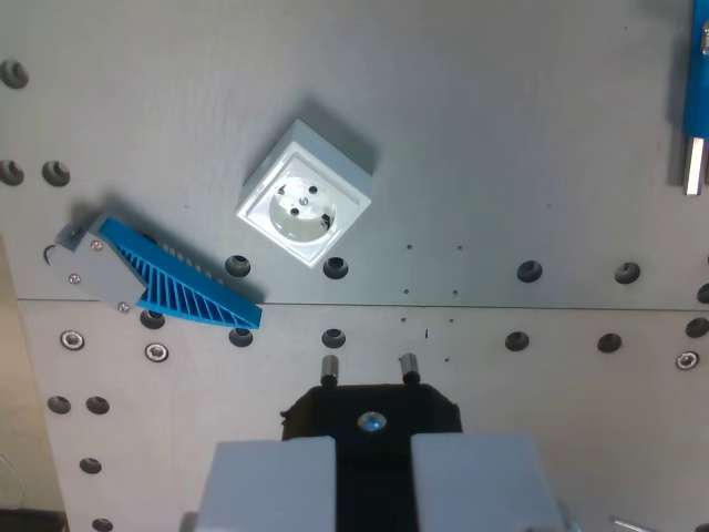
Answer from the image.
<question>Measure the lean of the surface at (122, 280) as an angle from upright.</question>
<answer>approx. 88 degrees</answer>
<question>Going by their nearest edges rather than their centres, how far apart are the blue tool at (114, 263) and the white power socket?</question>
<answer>approx. 6.6 cm</answer>
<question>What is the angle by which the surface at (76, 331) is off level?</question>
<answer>approx. 0 degrees</answer>
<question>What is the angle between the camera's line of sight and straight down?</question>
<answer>approx. 28 degrees</answer>
